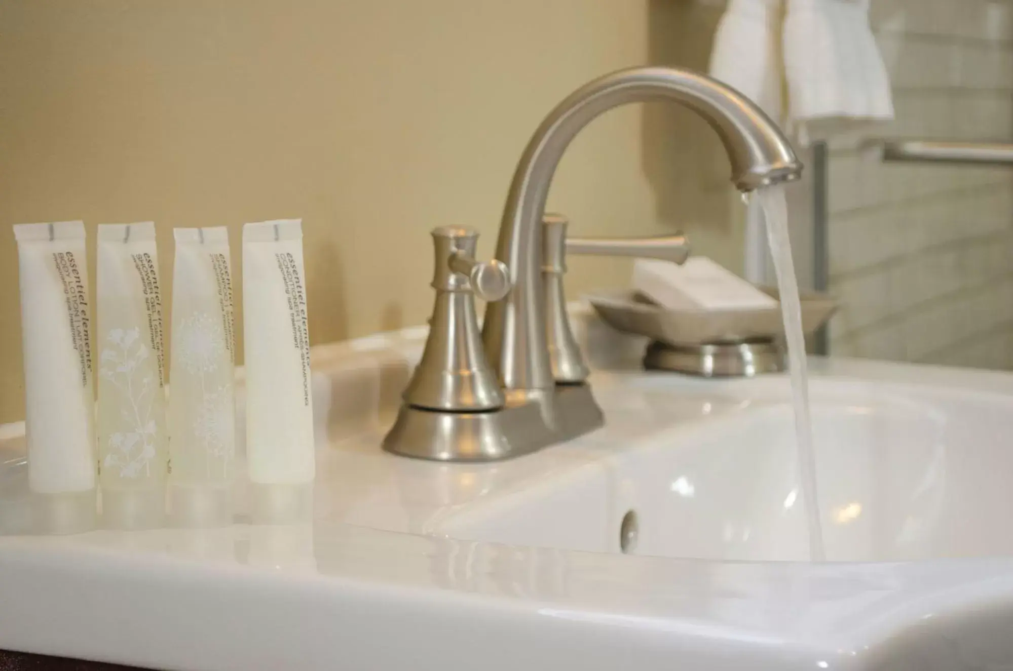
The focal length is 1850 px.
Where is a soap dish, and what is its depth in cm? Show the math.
Location: (708, 332)
Endpoints: (599, 314), (818, 328)
Size in the image = sqrt((818 - 599)^2 + (328 - 314)^2) = 219 px
Physical size: about 11.8 cm
Depth = focal length * physical size / size in the image = 1850 * 11.8 / 219 = 99.7 cm
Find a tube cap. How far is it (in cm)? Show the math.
Location: (133, 508)
Endpoints: (102, 509), (164, 507)
Size in the image = sqrt((164 - 102)^2 + (509 - 507)^2) = 62 px
Physical size: about 2.2 cm
Depth = focal length * physical size / size in the image = 1850 * 2.2 / 62 = 65.6 cm
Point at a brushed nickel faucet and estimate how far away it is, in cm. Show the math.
Location: (527, 291)
Endpoints: (426, 456), (703, 76)
Size in the image = sqrt((703 - 426)^2 + (456 - 76)^2) = 470 px
Physical size: about 20.9 cm
Depth = focal length * physical size / size in the image = 1850 * 20.9 / 470 = 82.3 cm
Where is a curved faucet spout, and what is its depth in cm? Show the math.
Location: (537, 174)
Endpoints: (482, 335), (719, 83)
Size in the image = sqrt((719 - 482)^2 + (335 - 83)^2) = 346 px
Physical size: about 15.6 cm
Depth = focal length * physical size / size in the image = 1850 * 15.6 / 346 = 83.4 cm
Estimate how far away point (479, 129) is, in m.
0.979
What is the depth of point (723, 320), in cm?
96.6
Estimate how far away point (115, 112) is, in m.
0.765
